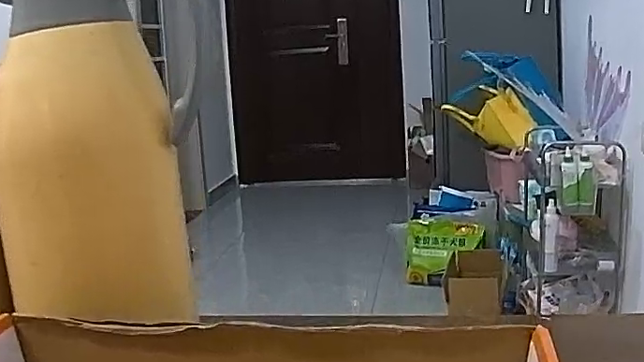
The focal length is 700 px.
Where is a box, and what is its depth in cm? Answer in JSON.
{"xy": [475, 273], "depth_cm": 216.5}
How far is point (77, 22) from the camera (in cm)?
42.4
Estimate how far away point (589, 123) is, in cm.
228.9
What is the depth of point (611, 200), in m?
1.889
